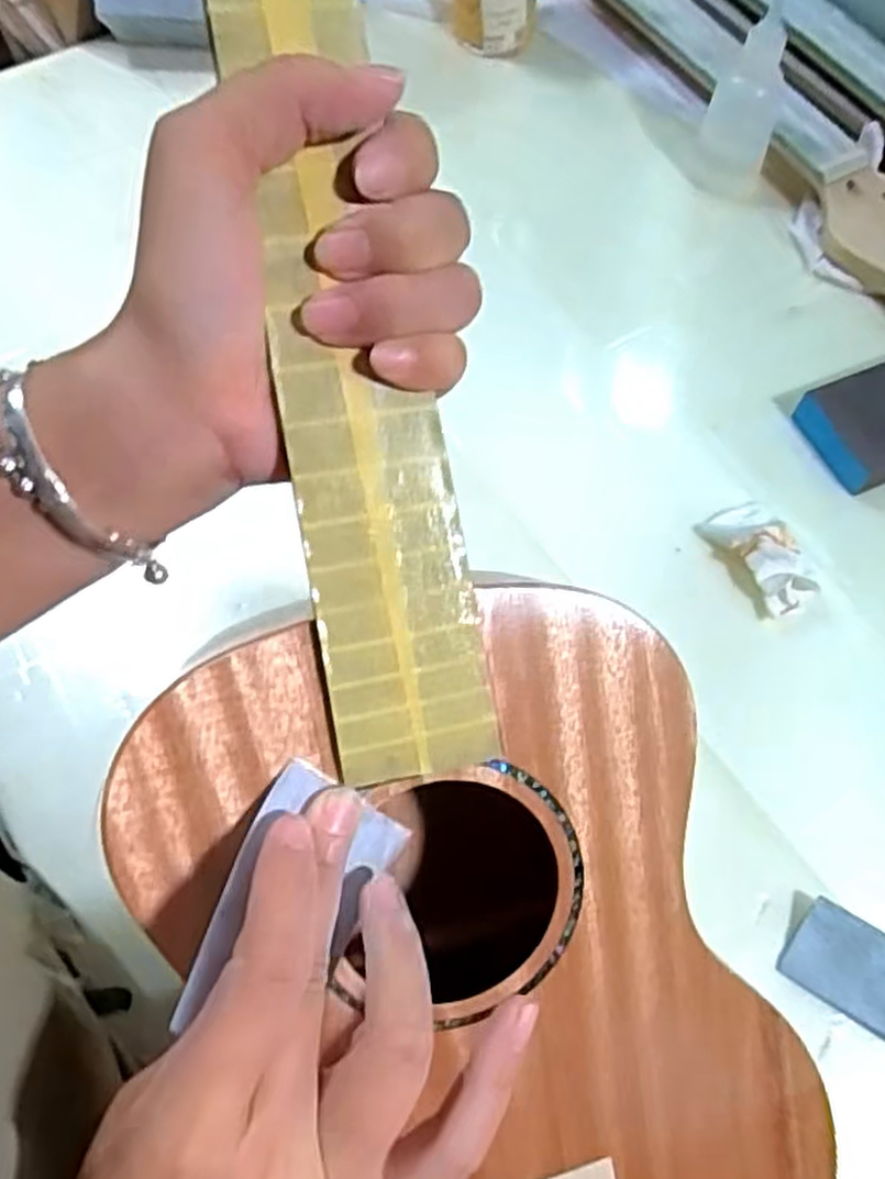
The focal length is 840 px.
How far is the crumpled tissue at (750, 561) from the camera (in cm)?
49.0
